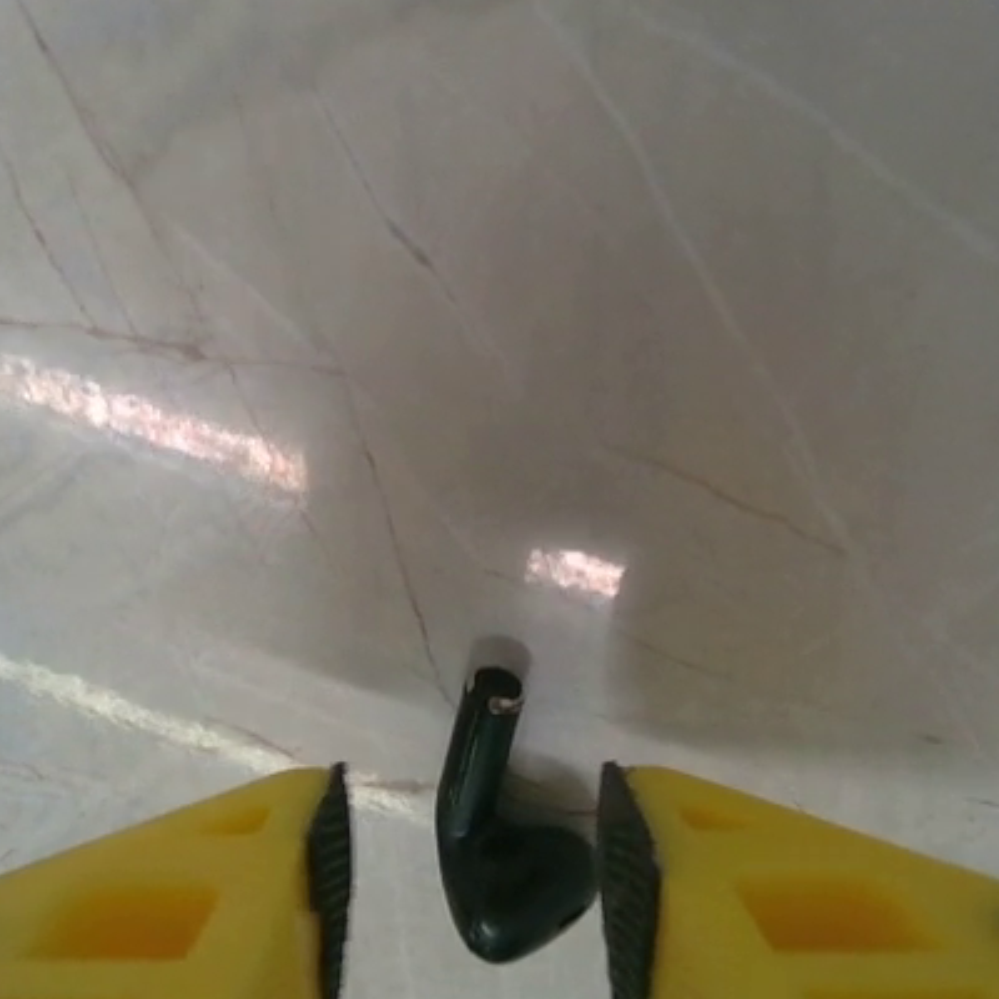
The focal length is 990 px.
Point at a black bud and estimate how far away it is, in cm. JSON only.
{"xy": [503, 855], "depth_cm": 10.4}
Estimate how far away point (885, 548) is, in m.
0.09
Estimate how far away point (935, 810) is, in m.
0.10
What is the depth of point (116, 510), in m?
0.10
